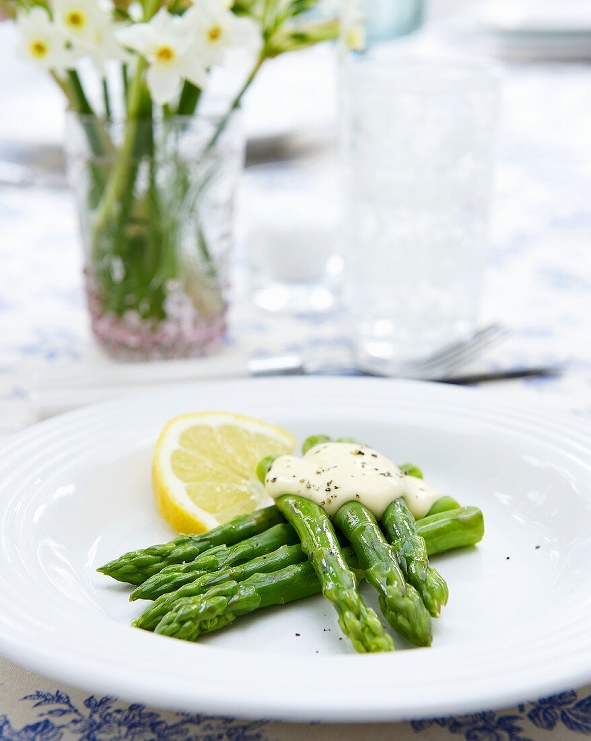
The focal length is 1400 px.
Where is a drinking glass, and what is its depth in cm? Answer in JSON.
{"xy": [415, 201], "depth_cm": 70.2}
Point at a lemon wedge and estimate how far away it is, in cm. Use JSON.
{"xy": [213, 467], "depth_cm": 59.0}
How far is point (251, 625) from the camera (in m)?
0.50
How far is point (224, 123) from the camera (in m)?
0.67
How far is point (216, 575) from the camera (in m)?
0.51
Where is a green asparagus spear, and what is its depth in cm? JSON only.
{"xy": [292, 554], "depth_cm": 52.1}
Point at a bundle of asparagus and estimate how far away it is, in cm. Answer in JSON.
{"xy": [303, 566], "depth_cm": 51.1}
